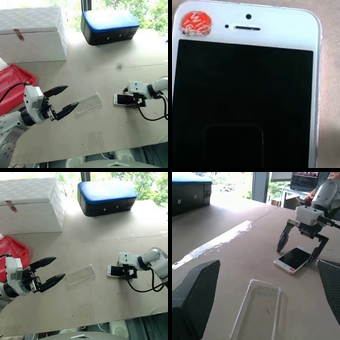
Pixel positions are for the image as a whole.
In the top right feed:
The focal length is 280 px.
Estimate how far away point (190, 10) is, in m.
0.106
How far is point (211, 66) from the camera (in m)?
0.104
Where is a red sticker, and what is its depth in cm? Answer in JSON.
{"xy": [195, 23], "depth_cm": 10.5}
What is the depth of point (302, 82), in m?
0.105
